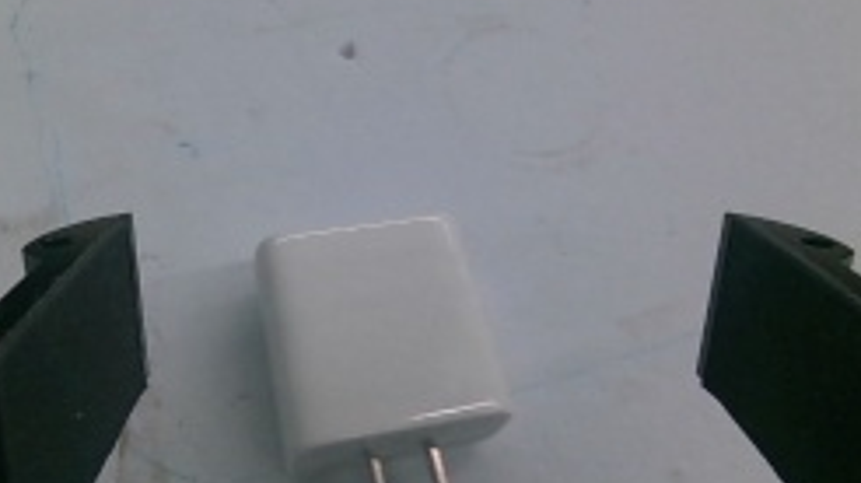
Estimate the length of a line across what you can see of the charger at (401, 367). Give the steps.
Real size ~ 4.7 cm
Endpoints: (270, 391), (494, 351)
Apparent size = sqrt((494 - 270)**2 + (391 - 351)**2) = 228 px
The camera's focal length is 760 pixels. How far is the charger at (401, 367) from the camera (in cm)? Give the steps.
Distance = focal length * real size / apparent size = 760 * 4.7 / 228 = 15.7 cm
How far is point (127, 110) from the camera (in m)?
0.214
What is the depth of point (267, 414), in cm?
17.5
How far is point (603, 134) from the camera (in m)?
0.226
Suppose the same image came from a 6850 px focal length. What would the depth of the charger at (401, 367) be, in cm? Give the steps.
Distance = focal length * real size / apparent size = 6850 * 4.7 / 228 = 141.2 cm
